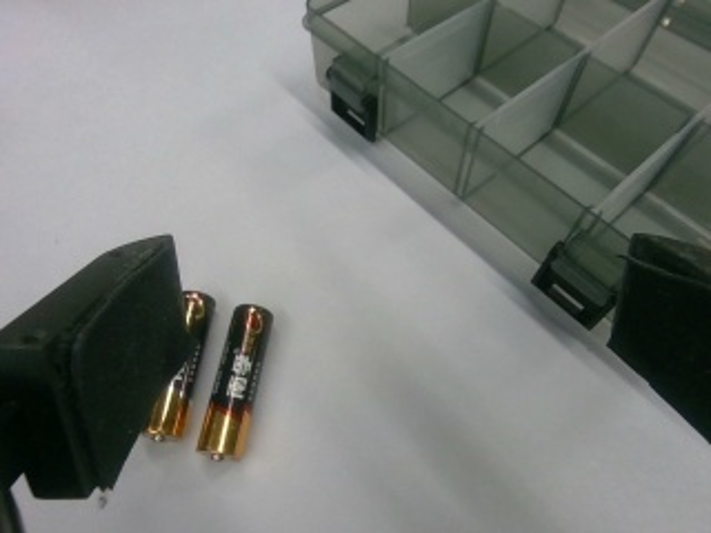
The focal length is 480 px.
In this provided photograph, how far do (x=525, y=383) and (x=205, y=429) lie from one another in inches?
4.15

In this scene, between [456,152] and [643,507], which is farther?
[456,152]

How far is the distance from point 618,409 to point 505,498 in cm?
4.9

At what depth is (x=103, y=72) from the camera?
0.807ft

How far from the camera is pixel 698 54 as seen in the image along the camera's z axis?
0.214 m

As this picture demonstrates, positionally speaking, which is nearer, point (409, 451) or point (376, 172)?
point (409, 451)

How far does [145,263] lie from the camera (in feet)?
0.262

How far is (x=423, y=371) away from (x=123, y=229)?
0.435 feet

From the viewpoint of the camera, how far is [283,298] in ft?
0.594

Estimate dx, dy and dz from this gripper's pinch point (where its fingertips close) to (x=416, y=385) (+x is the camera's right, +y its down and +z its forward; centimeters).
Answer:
(1.0, 3.4, 5.2)

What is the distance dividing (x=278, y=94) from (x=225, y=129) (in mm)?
32

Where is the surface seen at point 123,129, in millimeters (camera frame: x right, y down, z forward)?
(-108, -64, 226)

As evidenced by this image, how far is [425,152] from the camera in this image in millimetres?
196

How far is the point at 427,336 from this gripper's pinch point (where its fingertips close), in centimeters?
6.5

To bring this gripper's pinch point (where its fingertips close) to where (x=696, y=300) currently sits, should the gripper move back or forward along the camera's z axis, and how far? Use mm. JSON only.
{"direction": "back", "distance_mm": 38}

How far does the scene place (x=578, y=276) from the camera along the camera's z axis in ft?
0.508

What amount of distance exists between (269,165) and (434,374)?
114mm

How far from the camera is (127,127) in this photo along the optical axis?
8.91 inches

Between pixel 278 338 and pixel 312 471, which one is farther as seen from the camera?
pixel 278 338

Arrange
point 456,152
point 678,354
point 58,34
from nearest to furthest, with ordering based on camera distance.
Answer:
point 678,354 → point 456,152 → point 58,34

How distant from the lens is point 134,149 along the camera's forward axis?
0.720ft

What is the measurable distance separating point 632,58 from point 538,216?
126 millimetres

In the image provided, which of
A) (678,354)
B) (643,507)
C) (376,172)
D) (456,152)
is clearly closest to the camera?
(678,354)

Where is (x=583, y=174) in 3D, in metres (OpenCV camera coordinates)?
(0.099, -0.040, 0.207)

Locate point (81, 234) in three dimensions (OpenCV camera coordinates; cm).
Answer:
(-11.2, -1.3, 19.7)

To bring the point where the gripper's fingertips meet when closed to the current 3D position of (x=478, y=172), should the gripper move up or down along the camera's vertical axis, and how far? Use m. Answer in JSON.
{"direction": "up", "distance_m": 0.041}

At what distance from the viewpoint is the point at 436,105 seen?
0.171 metres
